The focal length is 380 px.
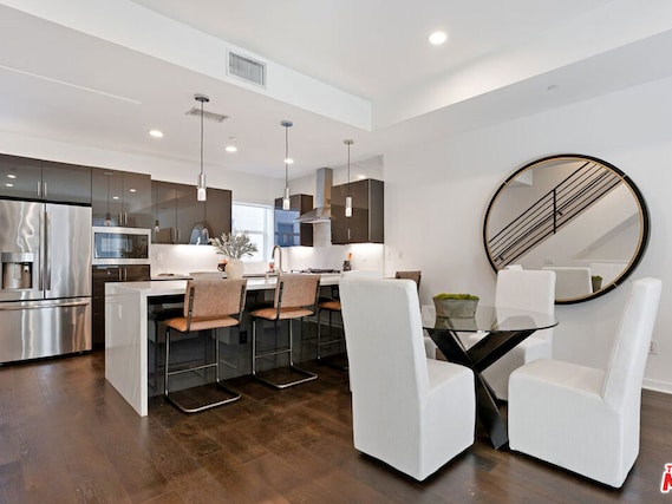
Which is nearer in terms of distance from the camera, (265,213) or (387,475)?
(387,475)

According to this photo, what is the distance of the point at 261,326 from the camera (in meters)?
4.11

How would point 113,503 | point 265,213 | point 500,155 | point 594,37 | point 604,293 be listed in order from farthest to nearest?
1. point 265,213
2. point 500,155
3. point 604,293
4. point 594,37
5. point 113,503

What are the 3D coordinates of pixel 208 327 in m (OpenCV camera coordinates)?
(-0.99, 0.59, 2.96)

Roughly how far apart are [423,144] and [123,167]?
14.1 ft

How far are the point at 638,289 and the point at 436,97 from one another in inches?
107

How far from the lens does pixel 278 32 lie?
3076mm

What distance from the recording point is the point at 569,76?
3.12 meters

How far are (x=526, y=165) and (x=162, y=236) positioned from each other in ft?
16.3

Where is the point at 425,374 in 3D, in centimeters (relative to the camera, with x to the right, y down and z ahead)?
(45, 61, 188)

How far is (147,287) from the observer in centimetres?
306

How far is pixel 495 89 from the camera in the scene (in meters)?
3.36

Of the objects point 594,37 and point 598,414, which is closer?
point 598,414

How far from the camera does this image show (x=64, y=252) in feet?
14.9

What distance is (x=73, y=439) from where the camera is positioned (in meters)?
2.40

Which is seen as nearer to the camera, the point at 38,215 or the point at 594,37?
the point at 594,37

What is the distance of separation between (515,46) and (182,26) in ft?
8.95

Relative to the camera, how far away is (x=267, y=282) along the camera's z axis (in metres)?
3.53

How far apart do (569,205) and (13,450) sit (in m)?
4.73

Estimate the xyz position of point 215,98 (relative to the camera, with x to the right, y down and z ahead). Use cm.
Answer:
(-113, -144, 357)

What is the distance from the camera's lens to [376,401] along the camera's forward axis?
80.6 inches

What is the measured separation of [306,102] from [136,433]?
124 inches

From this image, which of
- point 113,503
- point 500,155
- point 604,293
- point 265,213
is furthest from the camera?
point 265,213
